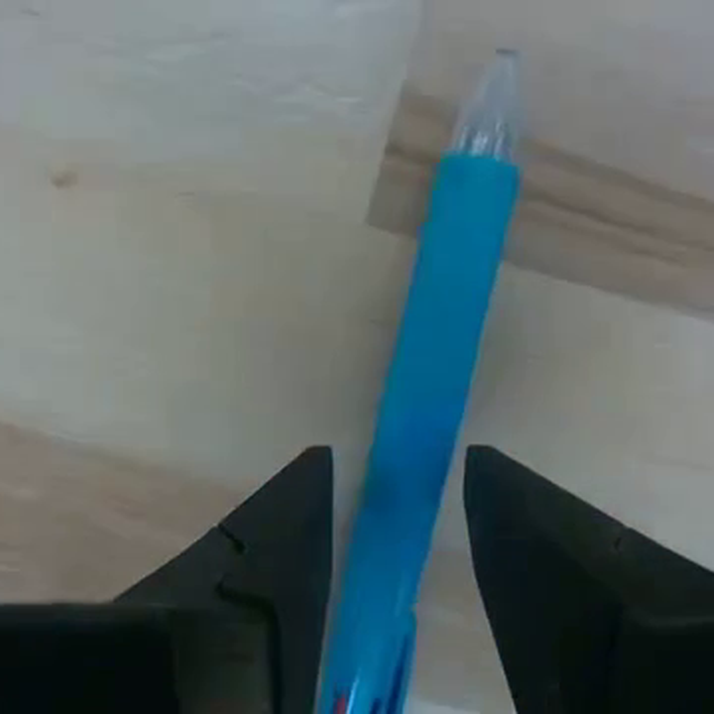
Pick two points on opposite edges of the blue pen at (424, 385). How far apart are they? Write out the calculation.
True span: about 1.4 cm
Edges: (387, 377), (468, 395)
Span in pixels = sqrt((468 - 387)^2 + (395 - 377)^2) = 83 px
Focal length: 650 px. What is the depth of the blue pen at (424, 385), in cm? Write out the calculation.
Depth = focal length * true span / span in pixels = 650 * 1.4 / 83 = 11.0 cm
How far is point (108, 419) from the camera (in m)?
0.117
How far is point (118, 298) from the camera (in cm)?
11.2
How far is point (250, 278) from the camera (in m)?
0.111
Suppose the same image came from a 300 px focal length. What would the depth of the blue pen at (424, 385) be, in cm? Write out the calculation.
Depth = focal length * true span / span in pixels = 300 * 1.4 / 83 = 5.1 cm
